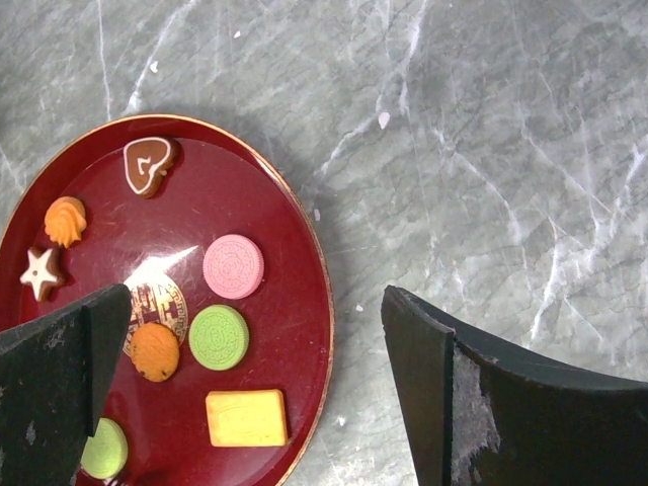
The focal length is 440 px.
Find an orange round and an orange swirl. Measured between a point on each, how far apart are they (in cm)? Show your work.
Orange round: at (155, 348), depth ≈ 32.7 cm
Orange swirl: at (66, 225), depth ≈ 36.2 cm
Gap in the image plane ≈ 12.5 cm
Depth gap = 36.2 - 32.7 = 3.5 cm
Total distance = √(gap in the image plane² + depth gap²) = √(12.5² + 3.5²) = 13.0 cm
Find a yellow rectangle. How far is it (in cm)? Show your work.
Location: (244, 412)
Opposite edges: (245, 391), (247, 446)
Span in the image = √((247 - 245)² + (446 - 391)²) = 55 px
True span ≈ 3.6 cm
Distance from the camera = focal length × true span / span in the image = 440 × 3.6 / 55 = 28.8 cm
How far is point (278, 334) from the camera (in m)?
0.296
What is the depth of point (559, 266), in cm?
24.3
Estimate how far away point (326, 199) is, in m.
0.296
